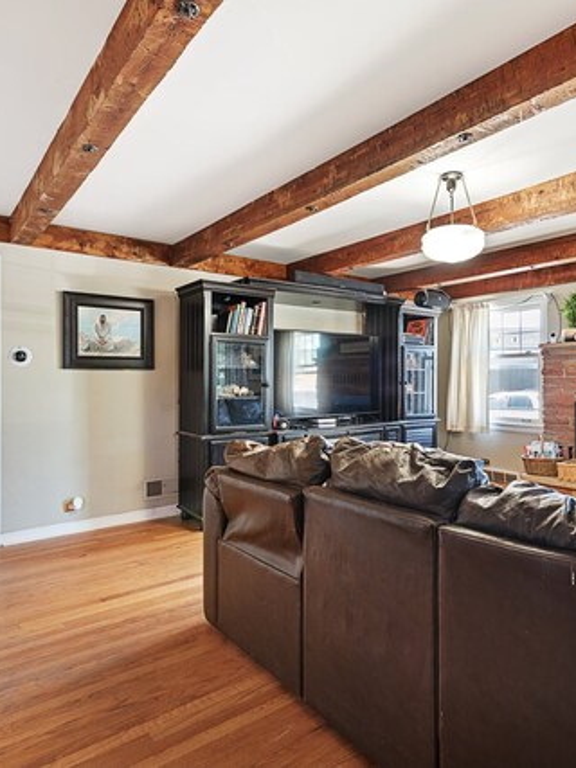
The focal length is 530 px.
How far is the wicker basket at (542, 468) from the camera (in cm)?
480.1
